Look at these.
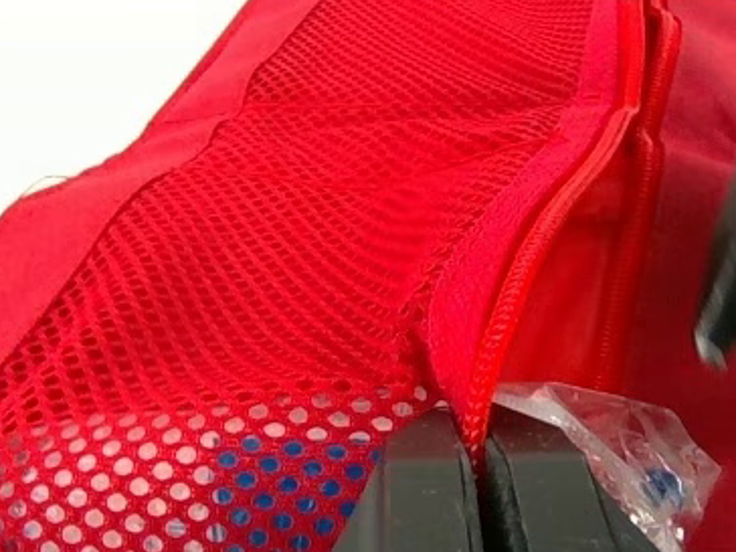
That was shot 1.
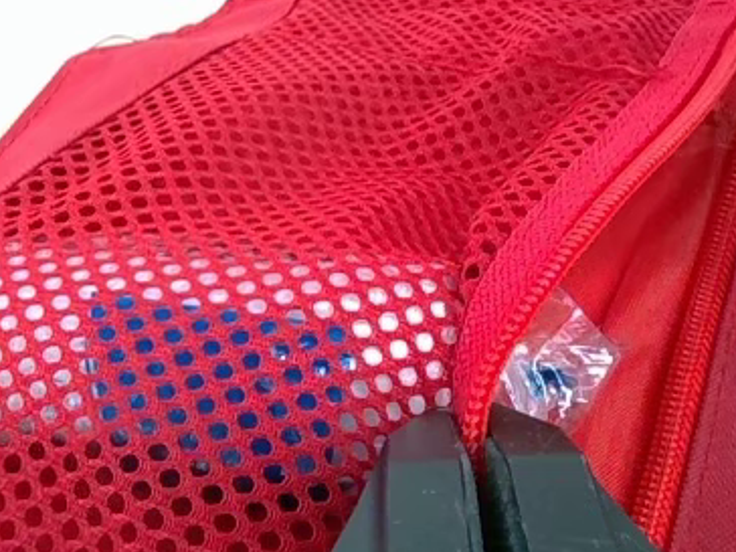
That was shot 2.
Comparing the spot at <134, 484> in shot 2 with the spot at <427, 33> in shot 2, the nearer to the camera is the spot at <134, 484> in shot 2.
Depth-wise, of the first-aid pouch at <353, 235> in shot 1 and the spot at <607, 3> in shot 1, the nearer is the first-aid pouch at <353, 235> in shot 1.
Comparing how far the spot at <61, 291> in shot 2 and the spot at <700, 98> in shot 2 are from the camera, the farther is the spot at <700, 98> in shot 2.
